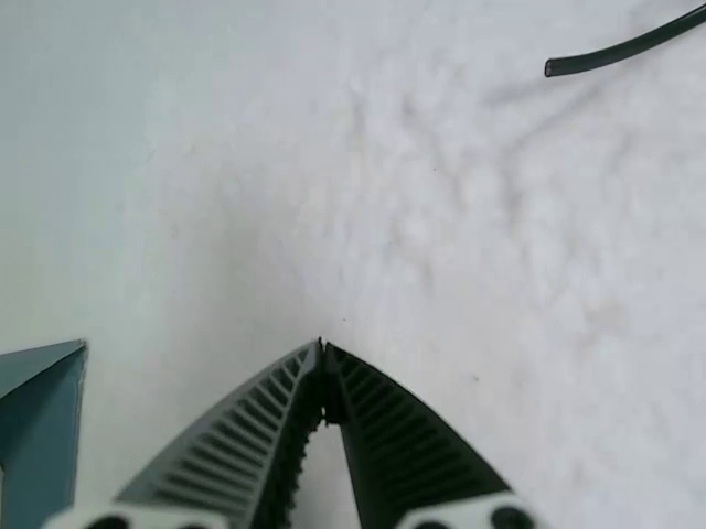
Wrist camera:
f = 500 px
**checking depth order, pixel <389, 143> or pixel <573, 239> nearer the camera? Format: JSON**
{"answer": "pixel <573, 239>"}

**So which is further, pixel <28, 377> or pixel <544, 243>? Format: JSON**
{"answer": "pixel <28, 377>"}

**Need the farther of pixel <441, 233> and pixel <49, 345> from the camera. Format: JSON**
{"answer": "pixel <49, 345>"}

